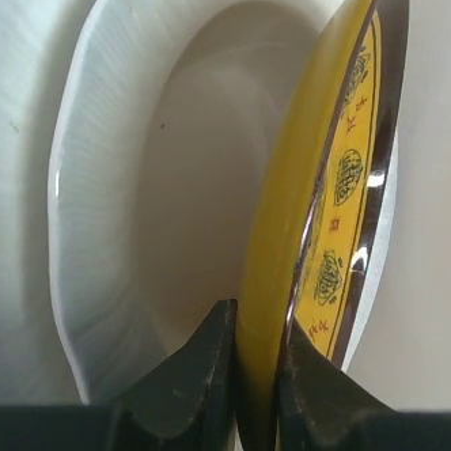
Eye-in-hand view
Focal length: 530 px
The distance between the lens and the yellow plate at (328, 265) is 20.5 centimetres.
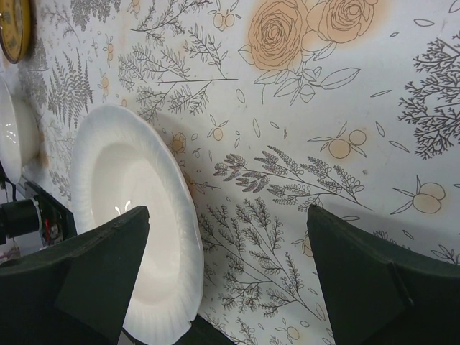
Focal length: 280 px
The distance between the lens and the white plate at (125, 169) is 28.1 centimetres.
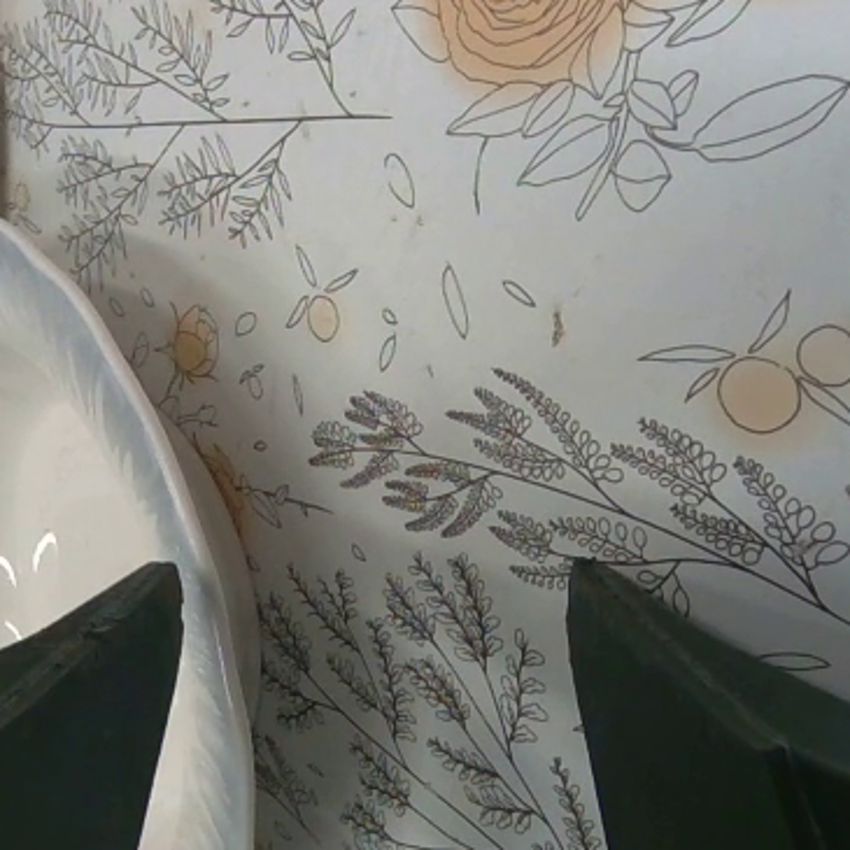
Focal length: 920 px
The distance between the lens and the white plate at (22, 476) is 27.5 centimetres.
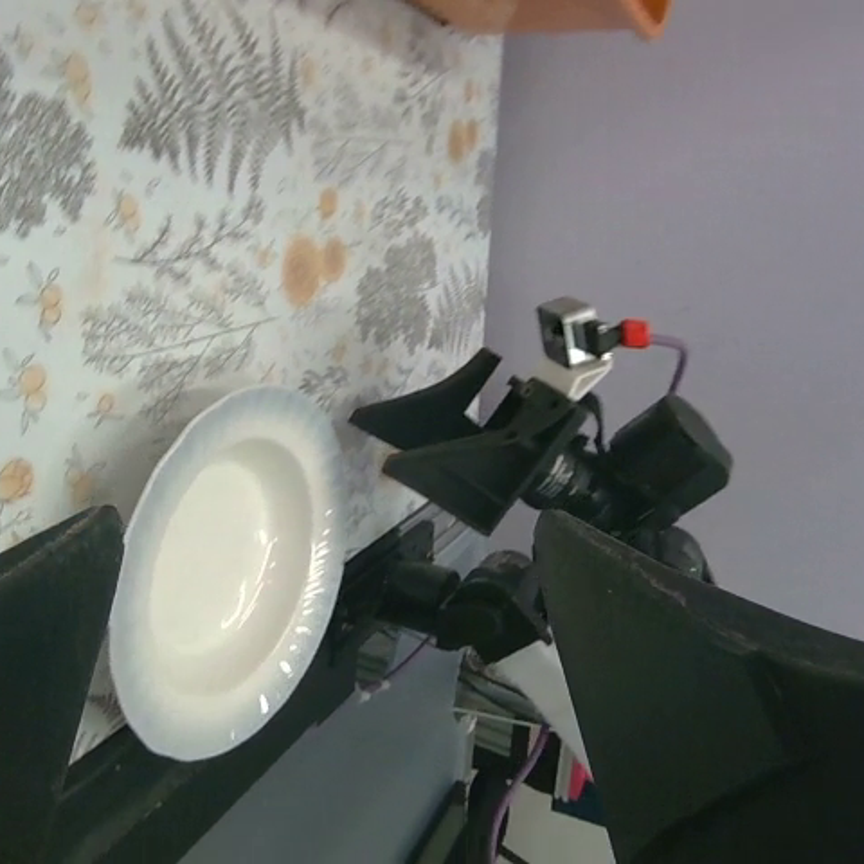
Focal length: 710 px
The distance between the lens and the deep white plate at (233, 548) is 44.6 centimetres.
